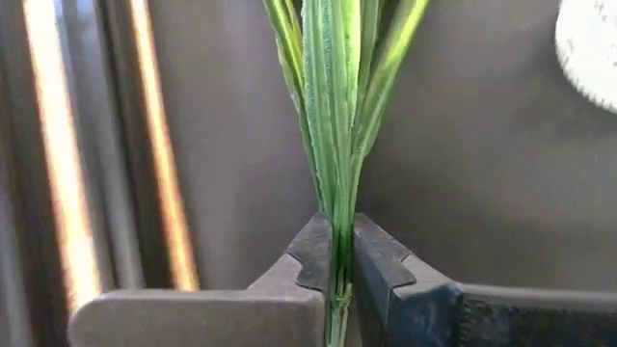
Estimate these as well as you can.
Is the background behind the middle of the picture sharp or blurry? Blurry
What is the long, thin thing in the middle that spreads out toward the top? A bunch of green plant stems or leaves
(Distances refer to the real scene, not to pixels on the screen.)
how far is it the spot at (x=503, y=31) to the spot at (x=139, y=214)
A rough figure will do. 14cm
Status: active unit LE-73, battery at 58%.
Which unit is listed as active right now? The active unit is LE-73.
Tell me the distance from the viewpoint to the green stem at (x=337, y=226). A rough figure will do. 9cm
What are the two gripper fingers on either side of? The gripper fingers are on either side of a green bundle of stems or leaves.
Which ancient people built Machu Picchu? The Inca
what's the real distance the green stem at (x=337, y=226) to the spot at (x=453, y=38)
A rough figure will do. 7cm
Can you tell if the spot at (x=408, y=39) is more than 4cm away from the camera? yes
